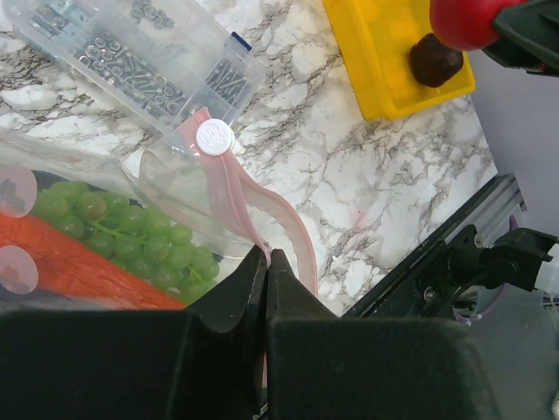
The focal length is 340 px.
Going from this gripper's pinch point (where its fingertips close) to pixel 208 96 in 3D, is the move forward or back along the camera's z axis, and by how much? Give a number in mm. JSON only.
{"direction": "forward", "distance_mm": 219}

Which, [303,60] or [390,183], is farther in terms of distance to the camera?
[390,183]

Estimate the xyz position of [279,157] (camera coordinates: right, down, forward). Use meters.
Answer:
(-0.002, -0.071, 0.433)

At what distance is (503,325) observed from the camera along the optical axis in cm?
66.8

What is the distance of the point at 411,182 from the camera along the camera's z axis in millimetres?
568

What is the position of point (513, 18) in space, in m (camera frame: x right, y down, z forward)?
(0.194, -0.163, 0.284)

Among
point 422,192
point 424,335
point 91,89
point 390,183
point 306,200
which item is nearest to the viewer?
point 424,335

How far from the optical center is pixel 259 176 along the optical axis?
414mm

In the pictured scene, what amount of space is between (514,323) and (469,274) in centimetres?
26.5

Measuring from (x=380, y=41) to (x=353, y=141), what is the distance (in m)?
0.193

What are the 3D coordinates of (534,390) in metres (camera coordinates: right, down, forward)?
(0.528, 0.368, 0.707)

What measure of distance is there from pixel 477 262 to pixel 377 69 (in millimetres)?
330

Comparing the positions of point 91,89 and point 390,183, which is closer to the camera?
point 91,89

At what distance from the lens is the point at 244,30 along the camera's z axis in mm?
424

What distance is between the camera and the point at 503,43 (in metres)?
0.344

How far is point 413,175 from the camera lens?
57.1 centimetres

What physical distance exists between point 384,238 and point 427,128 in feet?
0.770

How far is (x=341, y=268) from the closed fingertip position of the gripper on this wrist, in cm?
33.4

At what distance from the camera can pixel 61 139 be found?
308 mm

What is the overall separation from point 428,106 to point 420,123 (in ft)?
0.246

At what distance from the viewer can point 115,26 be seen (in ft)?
1.107

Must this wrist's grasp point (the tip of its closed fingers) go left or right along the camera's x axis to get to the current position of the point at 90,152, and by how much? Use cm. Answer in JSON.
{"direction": "left", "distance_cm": 17.4}

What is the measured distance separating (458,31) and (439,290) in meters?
0.401

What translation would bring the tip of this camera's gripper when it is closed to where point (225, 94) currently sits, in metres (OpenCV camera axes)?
(-0.055, -0.149, 0.224)

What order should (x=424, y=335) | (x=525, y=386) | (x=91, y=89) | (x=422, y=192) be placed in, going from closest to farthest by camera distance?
(x=424, y=335) → (x=91, y=89) → (x=422, y=192) → (x=525, y=386)

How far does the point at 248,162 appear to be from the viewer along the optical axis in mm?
408

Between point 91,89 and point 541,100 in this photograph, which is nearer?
point 91,89
